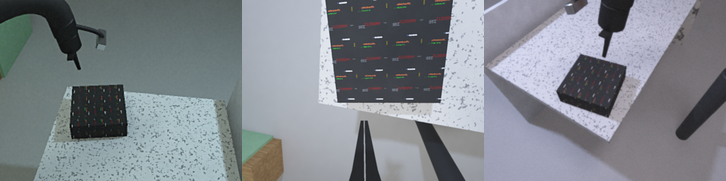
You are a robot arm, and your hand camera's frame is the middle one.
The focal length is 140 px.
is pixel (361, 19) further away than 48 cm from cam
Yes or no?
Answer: no
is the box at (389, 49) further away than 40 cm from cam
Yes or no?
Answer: no
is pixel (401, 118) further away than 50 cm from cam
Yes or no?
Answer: yes
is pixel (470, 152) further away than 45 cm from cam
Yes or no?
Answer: yes
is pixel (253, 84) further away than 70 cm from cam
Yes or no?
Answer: yes
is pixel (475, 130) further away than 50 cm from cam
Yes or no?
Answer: no
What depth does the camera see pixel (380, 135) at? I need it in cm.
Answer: 110.1 cm
